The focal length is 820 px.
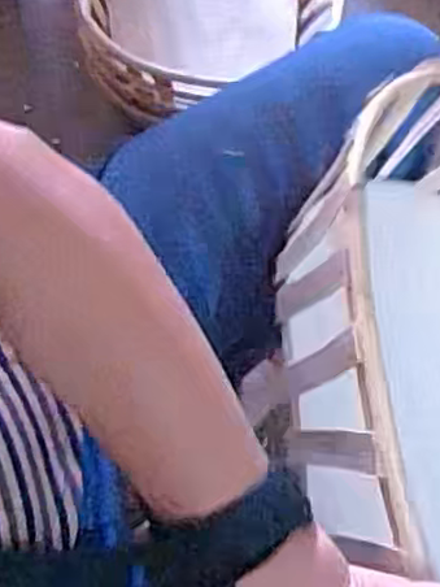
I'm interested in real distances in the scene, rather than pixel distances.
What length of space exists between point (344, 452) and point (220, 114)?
245 mm

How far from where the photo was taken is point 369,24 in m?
0.59

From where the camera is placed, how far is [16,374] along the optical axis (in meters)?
0.44

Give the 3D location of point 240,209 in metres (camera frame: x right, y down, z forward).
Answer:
(0.014, -0.058, 0.562)

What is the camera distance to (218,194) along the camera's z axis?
0.56 m

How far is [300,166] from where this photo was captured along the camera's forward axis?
21.60 inches

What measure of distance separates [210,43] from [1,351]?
58.3 centimetres

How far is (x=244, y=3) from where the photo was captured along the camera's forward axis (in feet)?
3.09

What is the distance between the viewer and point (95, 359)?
34.2 cm

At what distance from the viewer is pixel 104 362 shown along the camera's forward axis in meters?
0.34

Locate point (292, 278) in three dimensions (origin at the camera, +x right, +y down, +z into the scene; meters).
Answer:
(0.045, -0.011, 0.517)

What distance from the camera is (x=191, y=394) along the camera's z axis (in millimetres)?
348

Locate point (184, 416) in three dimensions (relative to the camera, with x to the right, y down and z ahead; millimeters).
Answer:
(-15, 50, 350)

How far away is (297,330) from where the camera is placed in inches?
19.78
